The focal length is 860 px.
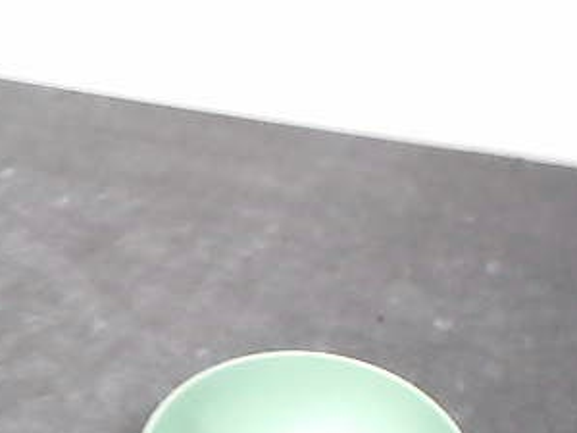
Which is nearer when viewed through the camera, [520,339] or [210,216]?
[520,339]

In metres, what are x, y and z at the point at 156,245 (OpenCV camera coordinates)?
(-0.100, 0.021, 0.654)

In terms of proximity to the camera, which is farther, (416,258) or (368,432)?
(416,258)

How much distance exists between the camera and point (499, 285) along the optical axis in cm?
61.6

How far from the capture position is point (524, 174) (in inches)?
30.28

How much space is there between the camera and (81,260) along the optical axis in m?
0.631

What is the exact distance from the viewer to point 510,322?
579mm

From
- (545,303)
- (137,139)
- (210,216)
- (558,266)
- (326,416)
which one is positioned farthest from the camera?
(137,139)

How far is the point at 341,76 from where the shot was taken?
32.31 inches

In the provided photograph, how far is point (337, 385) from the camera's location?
405mm

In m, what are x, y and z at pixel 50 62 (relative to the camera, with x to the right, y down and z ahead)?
(-0.253, -0.165, 0.925)

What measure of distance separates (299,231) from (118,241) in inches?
5.50

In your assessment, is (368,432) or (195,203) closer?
(368,432)

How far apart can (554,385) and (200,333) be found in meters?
0.215

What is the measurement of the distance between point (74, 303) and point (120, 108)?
0.351m

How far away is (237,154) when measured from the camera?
0.795 meters

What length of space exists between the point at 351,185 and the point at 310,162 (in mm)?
54

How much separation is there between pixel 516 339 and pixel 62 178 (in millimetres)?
403

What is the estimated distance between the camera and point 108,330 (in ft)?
1.829

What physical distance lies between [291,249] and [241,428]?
252 mm

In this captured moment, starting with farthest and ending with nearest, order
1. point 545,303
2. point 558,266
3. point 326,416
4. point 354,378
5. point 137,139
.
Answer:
point 137,139 > point 558,266 > point 545,303 > point 326,416 > point 354,378

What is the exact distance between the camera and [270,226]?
68.5cm

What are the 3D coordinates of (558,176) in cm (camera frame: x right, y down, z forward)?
(22.3, -3.2, 76.6)
